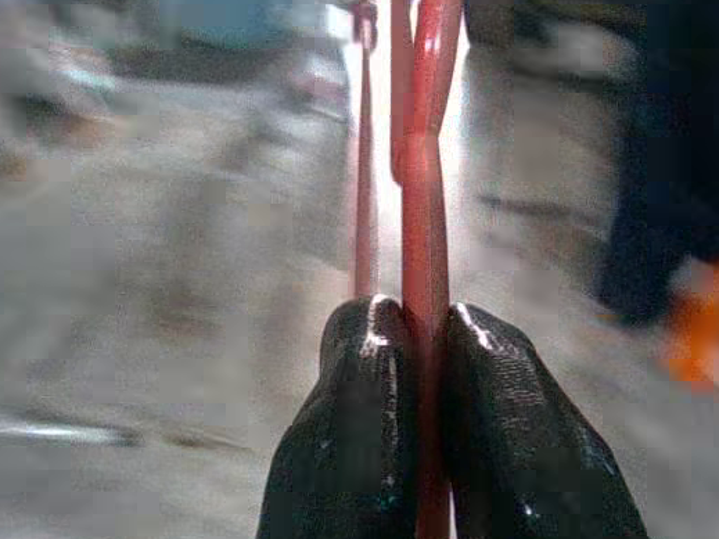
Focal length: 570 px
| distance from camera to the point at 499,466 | 2.4 inches |
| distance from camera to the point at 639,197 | 35.4 inches |
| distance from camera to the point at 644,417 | 36.4 inches |
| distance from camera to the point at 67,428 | 38.3 inches |
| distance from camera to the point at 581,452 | 2.3 inches |
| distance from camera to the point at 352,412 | 2.5 inches |
